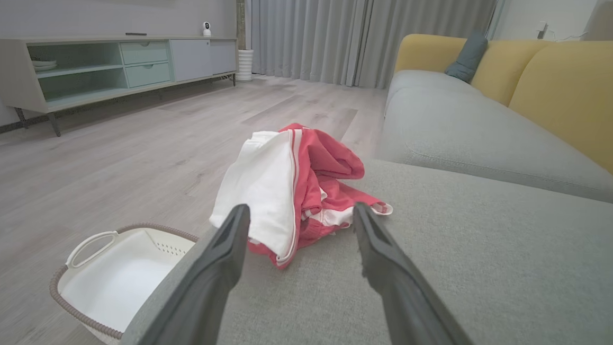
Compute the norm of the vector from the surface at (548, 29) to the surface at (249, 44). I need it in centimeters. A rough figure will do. about 329 cm
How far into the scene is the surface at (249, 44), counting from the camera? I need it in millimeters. about 3761 mm
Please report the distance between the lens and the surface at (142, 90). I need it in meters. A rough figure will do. about 1.89 m
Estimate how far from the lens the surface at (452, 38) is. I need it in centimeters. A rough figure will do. about 248 cm
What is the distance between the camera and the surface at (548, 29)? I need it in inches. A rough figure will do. about 71 in
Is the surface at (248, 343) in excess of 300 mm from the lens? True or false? false
